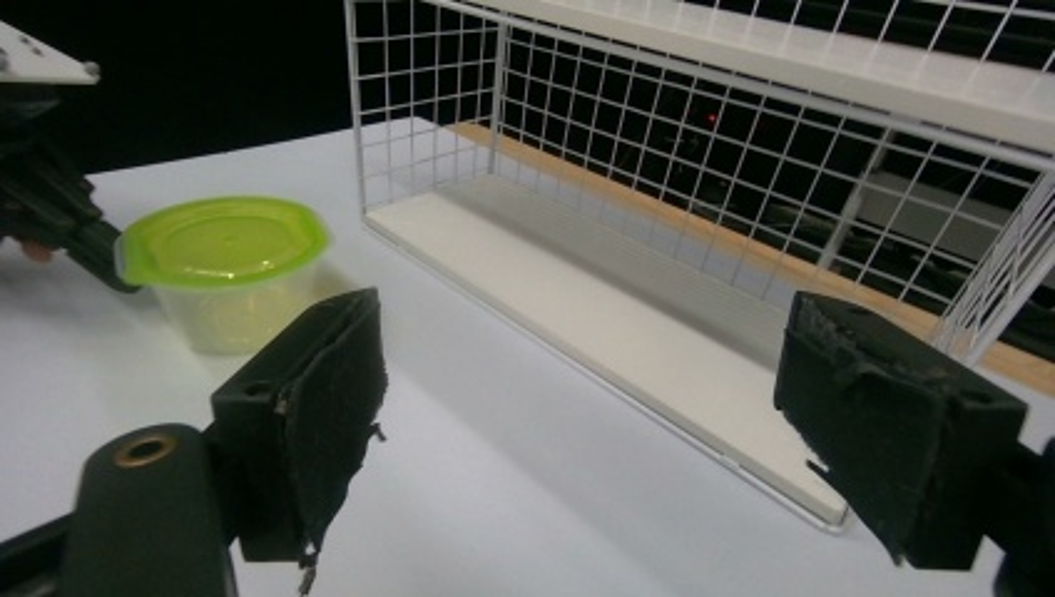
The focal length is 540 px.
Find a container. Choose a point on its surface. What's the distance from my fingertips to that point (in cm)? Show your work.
Where the fingertips would meet: at (569, 329), depth ≈ 11.2 cm
Container: at (227, 264), depth ≈ 29.2 cm
Forward = object depth - fingertip depth = 29.2 - 11.2 = 18.0 cm
Right of the fingertips ≈ -17.1 cm
Down from the fingertips ≈ -2.4 cm
Straight-line distance = √(forward² + right² + down²) = √(18.0² + (-17.1)² + (-2.4)²) = 24.9 cm
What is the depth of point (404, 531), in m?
0.243
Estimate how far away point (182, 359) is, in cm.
31.3
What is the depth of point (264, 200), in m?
0.346
